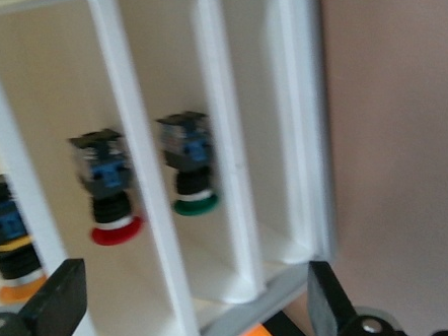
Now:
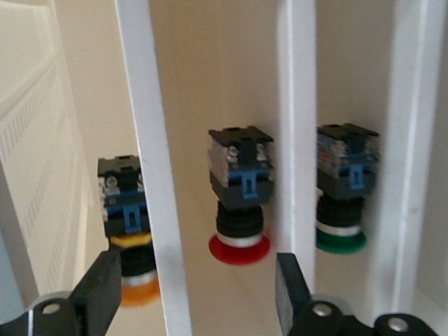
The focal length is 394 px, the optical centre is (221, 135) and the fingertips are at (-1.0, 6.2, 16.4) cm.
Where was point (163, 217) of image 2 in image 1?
[39, 218]
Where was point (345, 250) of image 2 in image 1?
[203, 210]
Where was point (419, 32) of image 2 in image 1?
[208, 35]
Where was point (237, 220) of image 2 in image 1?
[107, 207]
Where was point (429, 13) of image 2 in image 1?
[212, 21]
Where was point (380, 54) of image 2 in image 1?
[192, 53]
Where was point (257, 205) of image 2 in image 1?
[121, 191]
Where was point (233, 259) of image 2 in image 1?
[112, 240]
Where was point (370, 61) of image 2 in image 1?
[187, 60]
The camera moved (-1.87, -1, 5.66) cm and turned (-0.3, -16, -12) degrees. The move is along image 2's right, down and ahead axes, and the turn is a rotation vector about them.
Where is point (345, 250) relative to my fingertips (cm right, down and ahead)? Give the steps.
Match in image 1: (203, 210)
Lens distortion: small
With the camera's turn undone = (203, 210) rotated by (0.3, 16, 12) degrees = (298, 216)
Shift in x = 298 - 345 = -47 px
Pixels from centre = 298 - 221 = 77 px
Depth = (focal length × move right - pixels from centre × move ahead) / shift = (394 × (-1.87) - 77 × 5.66) / (-47) = (-736.78 - 435.82) / (-47) = -1172.6 / (-47) = 24.9 cm
Right of the camera = (x - centre x) × depth / focal length = (345 - 221) × 24.9 / 394 = 7.8 cm
Down from the camera = (y - centre y) × depth / focal length = (250 - 135) × 24.9 / 394 = 7.3 cm
From the fingertips = (right, down, depth) - fingertips = (7.8, 7.3, 24.9) - (-1.0, 6.2, 16.4) = (8.8, 1.1, 8.5) cm
Between the fingers? no
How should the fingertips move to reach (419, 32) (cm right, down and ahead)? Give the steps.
Match in image 1: (208, 35)
Lens distortion: small
With the camera's turn undone = (208, 35) rotated by (0.3, 16, 12) degrees = (342, 40)
Shift in x = 342 - 419 = -77 px
Pixels from centre = 342 - 221 = 121 px
Depth = (focal length × move right - pixels from centre × move ahead) / shift = (394 × (-1.87) - 121 × 5.66) / (-77) = (-736.78 - 684.86) / (-77) = -1421.64 / (-77) = 18.5 cm
Right of the camera = (x - centre x) × depth / focal length = (419 - 221) × 18.5 / 394 = 9.3 cm
Down from the camera = (y - centre y) × depth / focal length = (32 - 135) × 18.5 / 394 = -4.8 cm
From the fingertips = (right, down, depth) - fingertips = (9.3, -4.8, 18.5) - (-1.0, 6.2, 16.4) = (10.3, -11.0, 2.1) cm
Between the fingers? no
